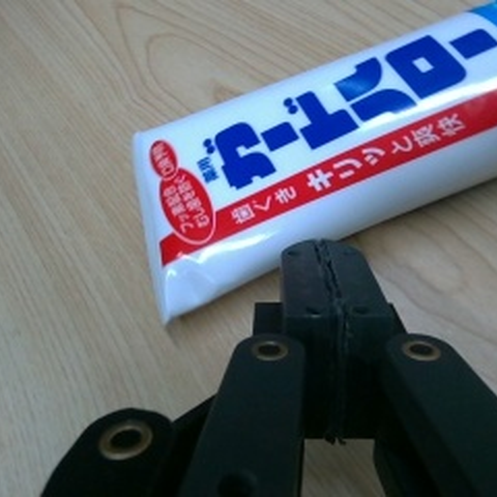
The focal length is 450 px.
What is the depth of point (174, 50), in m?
0.166
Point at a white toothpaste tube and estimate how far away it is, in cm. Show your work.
Position in the image: (334, 150)
Endpoints: (391, 42), (454, 191)
Apparent size = √((454 − 391)² + (191 − 42)²) = 162 px
Real size ≈ 4.2 cm
Distance = focal length × real size ÷ apparent size = 450 × 4.2 ÷ 162 = 11.7 cm
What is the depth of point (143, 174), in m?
0.122
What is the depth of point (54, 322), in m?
0.122
